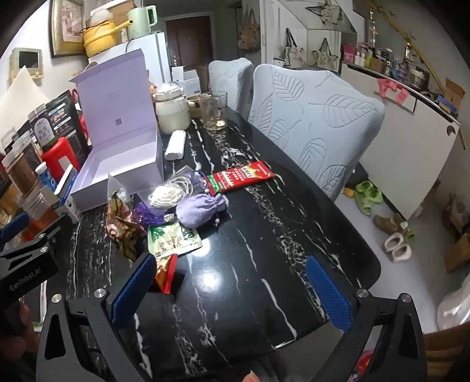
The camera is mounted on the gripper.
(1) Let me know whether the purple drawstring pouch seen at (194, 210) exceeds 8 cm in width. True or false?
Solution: False
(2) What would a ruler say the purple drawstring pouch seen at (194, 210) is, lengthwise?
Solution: 7.6 cm
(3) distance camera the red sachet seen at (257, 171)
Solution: 35.5 cm
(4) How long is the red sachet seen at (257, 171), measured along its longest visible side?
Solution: 12.8 cm
